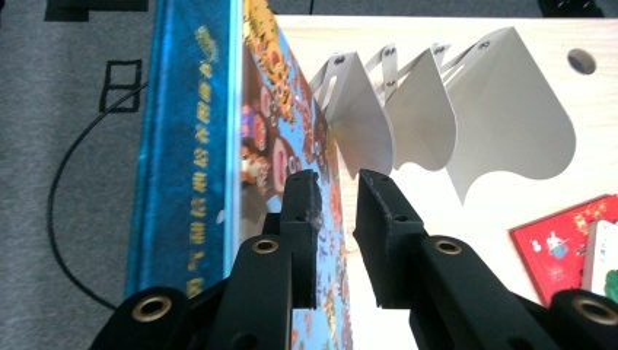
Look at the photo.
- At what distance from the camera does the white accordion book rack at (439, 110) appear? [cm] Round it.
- 28 cm
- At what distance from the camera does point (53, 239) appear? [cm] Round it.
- 91 cm
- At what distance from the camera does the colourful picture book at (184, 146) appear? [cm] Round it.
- 12 cm
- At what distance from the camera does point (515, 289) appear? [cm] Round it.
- 38 cm
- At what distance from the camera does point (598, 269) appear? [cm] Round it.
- 38 cm
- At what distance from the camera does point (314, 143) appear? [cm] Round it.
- 27 cm
